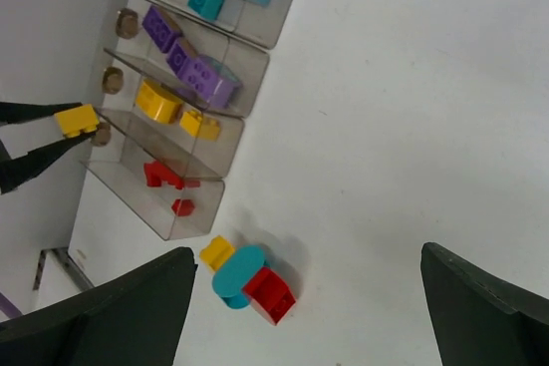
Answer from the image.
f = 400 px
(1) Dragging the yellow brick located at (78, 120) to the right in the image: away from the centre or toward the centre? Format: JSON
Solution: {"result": "toward the centre"}
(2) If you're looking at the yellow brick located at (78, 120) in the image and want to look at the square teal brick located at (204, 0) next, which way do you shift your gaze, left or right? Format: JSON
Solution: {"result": "right"}
